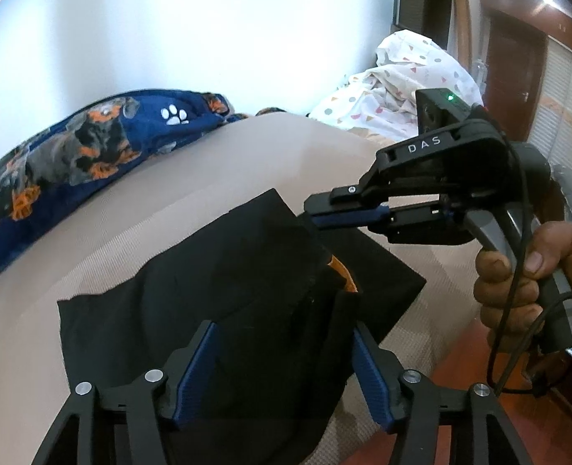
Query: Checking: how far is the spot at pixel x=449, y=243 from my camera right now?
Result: 0.194 metres
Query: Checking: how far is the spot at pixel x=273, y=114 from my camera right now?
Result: 0.652 metres
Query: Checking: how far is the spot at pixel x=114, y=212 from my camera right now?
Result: 0.343 metres
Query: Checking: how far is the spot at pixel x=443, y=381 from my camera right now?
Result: 0.176 metres
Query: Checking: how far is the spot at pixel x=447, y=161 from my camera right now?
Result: 0.125 metres
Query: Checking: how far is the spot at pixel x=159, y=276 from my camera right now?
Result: 0.214 metres
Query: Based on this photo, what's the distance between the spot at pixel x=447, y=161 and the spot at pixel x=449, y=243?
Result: 0.099 metres
